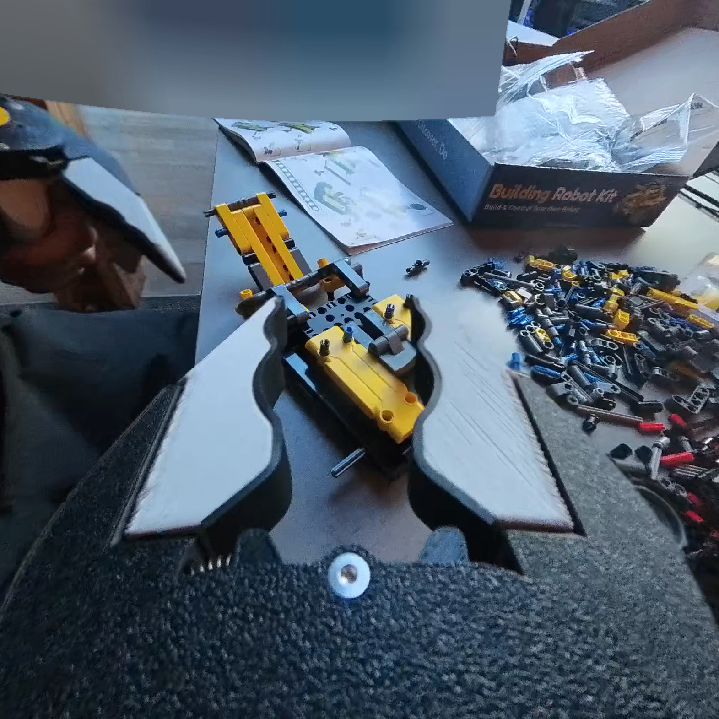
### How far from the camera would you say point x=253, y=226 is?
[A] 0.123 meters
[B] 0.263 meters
[B]

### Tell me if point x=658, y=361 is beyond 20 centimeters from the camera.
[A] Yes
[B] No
[A]

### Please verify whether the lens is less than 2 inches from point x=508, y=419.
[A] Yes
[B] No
[B]

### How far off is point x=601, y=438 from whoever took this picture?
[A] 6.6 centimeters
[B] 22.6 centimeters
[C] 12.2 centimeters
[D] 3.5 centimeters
[B]

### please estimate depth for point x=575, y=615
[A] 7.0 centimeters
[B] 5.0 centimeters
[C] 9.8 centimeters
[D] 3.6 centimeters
[B]

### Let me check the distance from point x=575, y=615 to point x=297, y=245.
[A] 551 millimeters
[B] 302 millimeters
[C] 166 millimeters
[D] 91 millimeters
[B]

